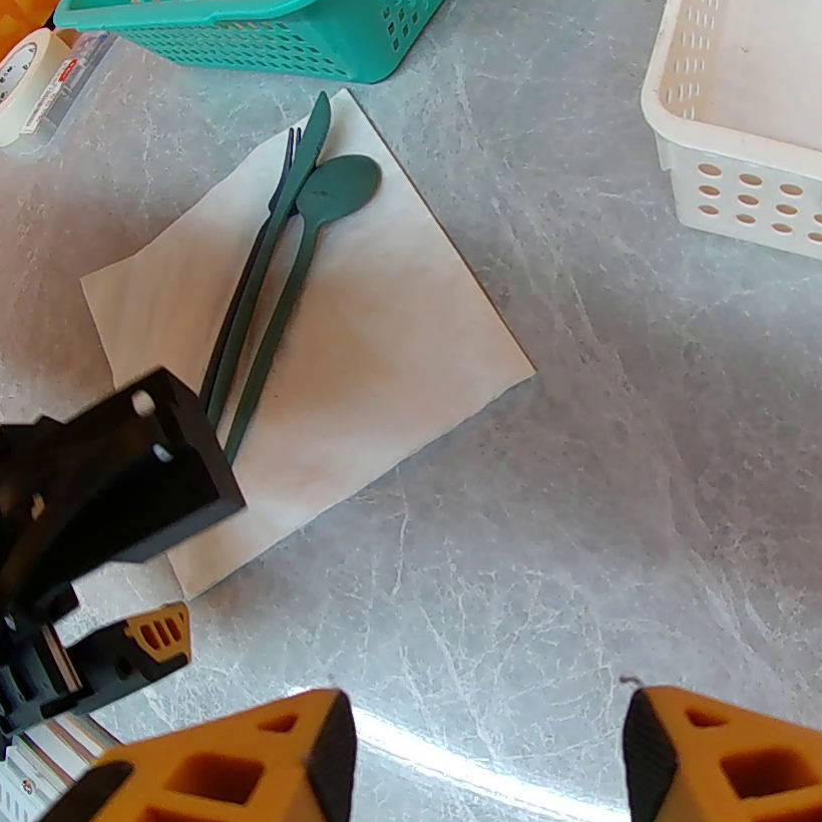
Using the teal basket at 348,25 as the origin, is the teal spoon at 339,189 up or down along the image's vertical axis?
Answer:
Down.
The teal basket at 348,25: move left or right to align with the gripper?
Answer:
Right.
is the claw on the left of the teal spoon at 339,189? True or false?
Answer:
False.
Assess: does a 600 millimeters forward motion of the gripper take the fingertips past the teal spoon at 339,189? True or false?
Answer:
True.
